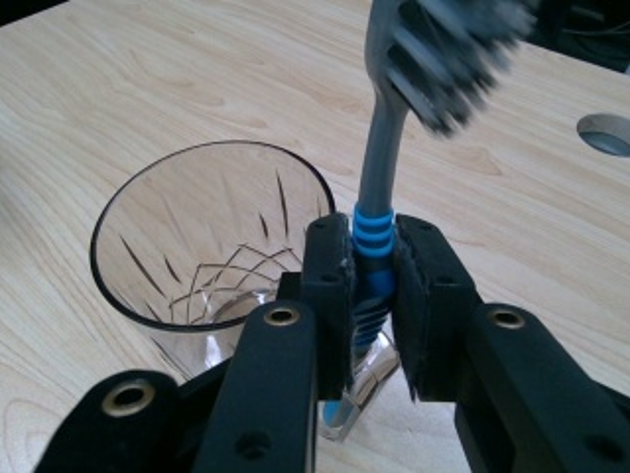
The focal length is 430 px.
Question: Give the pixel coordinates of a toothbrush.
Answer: <380, 156>

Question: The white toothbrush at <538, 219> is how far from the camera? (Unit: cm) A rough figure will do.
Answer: I don't see a white toothbrush.

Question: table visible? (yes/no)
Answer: yes

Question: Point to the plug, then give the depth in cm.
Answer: I'd need a view that shows the plug, and this one doesn't.

